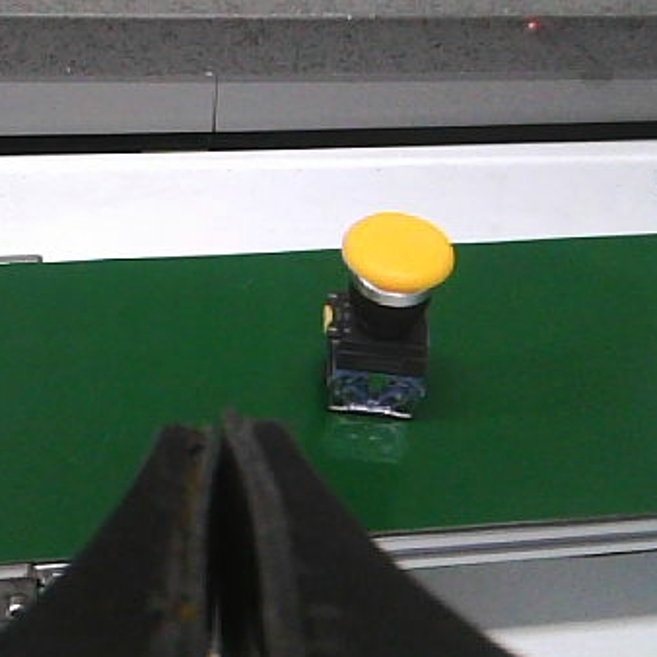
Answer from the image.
Q: How wide is the yellow button at x=395, y=251, so I know how far to open the claw?
A: about 0.039m
